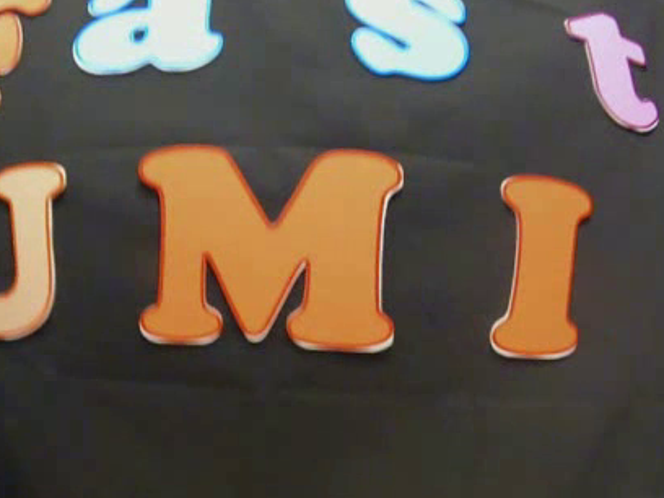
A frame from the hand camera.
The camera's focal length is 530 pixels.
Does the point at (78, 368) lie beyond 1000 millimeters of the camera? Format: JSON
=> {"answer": false}
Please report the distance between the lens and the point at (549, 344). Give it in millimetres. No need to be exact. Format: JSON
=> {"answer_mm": 753}
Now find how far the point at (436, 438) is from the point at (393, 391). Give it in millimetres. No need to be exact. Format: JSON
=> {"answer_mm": 113}
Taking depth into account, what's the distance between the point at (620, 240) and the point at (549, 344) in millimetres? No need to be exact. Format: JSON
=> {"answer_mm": 236}
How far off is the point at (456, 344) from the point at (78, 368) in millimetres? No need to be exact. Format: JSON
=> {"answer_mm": 589}
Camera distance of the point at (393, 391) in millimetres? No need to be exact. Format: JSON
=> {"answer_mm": 741}
